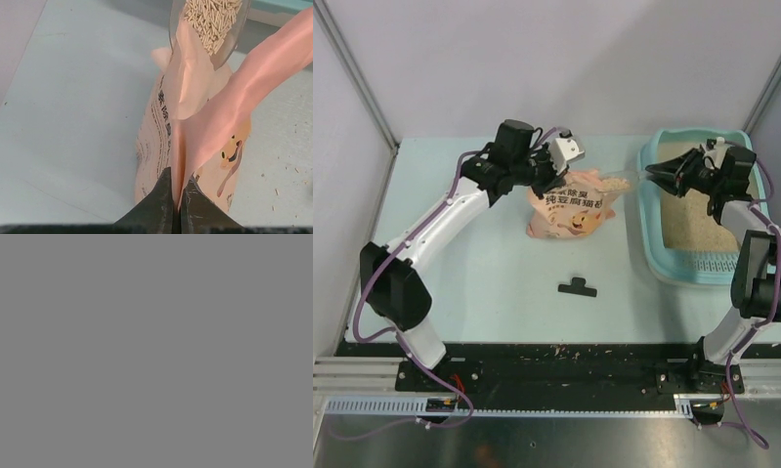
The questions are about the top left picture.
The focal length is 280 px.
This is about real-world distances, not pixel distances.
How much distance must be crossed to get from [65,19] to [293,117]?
41.0cm

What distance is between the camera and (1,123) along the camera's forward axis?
0.50 meters

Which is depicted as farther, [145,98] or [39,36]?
[39,36]

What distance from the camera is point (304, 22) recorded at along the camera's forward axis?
0.09 meters

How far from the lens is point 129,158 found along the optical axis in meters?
0.42

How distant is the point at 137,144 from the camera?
39.7 cm

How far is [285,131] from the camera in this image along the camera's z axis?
1.169 feet

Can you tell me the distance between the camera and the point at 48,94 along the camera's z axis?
0.48 metres

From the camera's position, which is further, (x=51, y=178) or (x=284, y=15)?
(x=51, y=178)

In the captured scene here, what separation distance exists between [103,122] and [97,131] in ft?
0.06

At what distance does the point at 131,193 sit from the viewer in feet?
1.33

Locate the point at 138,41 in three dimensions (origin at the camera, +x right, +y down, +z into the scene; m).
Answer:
(-0.028, -0.120, 0.452)

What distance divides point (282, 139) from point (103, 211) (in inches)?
10.96

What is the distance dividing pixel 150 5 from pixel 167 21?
0.04 metres

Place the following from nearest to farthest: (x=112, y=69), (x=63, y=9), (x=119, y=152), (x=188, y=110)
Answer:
(x=188, y=110), (x=119, y=152), (x=112, y=69), (x=63, y=9)

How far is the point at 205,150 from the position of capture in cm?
9.6

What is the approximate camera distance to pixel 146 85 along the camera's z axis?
0.43 m

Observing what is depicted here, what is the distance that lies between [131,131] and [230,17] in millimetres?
270

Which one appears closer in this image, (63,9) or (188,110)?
(188,110)

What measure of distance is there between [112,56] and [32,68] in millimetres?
151

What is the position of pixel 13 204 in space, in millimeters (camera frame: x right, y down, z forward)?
(-234, 144, 461)

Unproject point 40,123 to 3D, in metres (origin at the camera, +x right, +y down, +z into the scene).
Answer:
(-0.192, 0.011, 0.476)

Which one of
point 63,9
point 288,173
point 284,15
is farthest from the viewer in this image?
point 63,9
